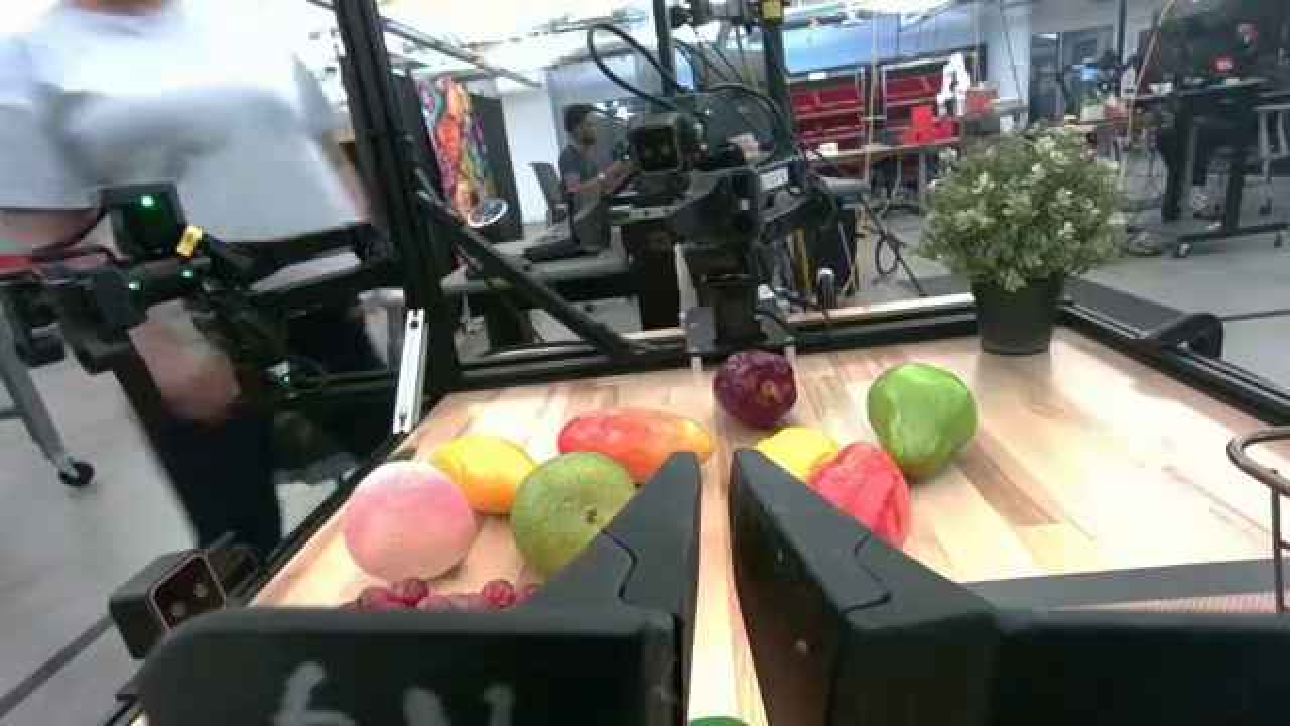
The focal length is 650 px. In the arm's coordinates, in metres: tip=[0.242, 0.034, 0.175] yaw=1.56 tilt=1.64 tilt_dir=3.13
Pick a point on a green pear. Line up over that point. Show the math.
Green pear: pixel (920, 406)
Going straight down, the gripper lands: below the picture
Error right in the picture ≈ 0.170 m
Error up in the picture ≈ 0.346 m
Picture right, in the arm's axes = (cos(yaw), sin(yaw)) = (cos(1.56), sin(1.56)) = (0.011, 1.000)
Picture up, in the arm's axes = (-sin(yaw), cos(yaw)) = (-1.000, 0.011)
Move = error right × picture right + error up × picture up = 0.170 × (0.011, 1.000) + 0.346 × (-1.000, 0.011) = (-0.344, 0.174) m
New position = tip + move = (0.242, 0.034) + (-0.344, 0.174) = (-0.102, 0.208) m
Distance to move = √((-0.344)² + 0.174²) = 0.386 m
Lined up before moving (within 0.02 m)? 0.386 ≥ 0.02, so no
